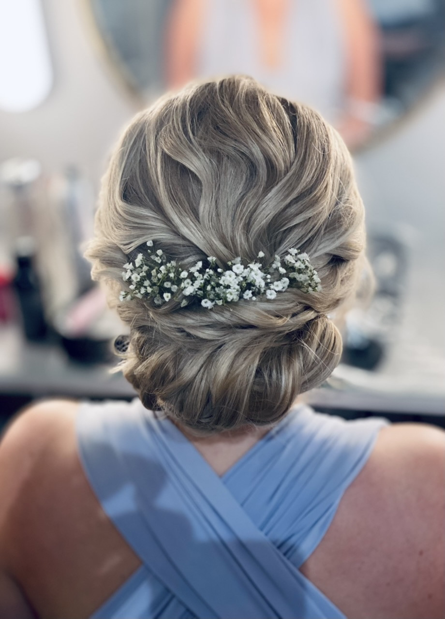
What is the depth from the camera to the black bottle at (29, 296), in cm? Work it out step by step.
Edges: (18, 238), (38, 343)
Real span across the line of sight: about 23.7 cm
Span in pixels = sqrt((38 - 18)^2 + (343 - 238)^2) = 107 px
Focal length: about 490 px
Depth = focal length * real span / span in pixels = 490 * 23.7 / 107 = 108.5 cm
